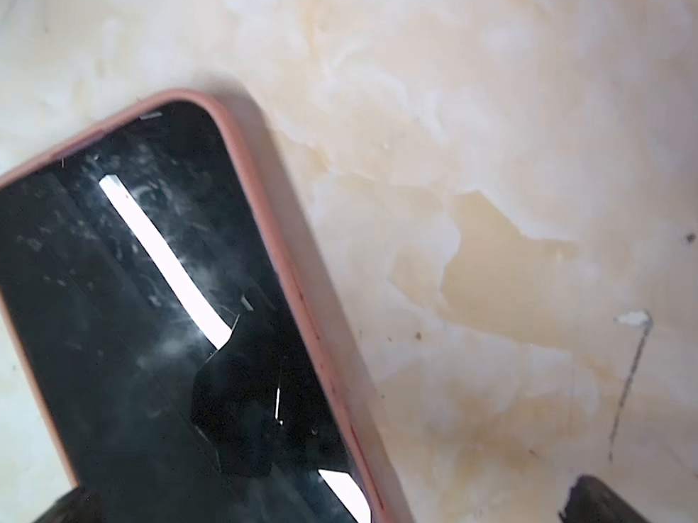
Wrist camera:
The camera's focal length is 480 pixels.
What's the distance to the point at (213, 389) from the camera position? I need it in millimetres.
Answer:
I'd say 120 mm.
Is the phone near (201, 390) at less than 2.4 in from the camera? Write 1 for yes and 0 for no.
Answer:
0
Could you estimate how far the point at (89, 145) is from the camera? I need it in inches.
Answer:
Looks like 4.5 in.
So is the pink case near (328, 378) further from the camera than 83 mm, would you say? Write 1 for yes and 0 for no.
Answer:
1
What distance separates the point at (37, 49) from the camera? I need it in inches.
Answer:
4.9 in.
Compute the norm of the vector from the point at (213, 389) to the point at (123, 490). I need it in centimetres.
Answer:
Roughly 3.7 cm in a straight line.
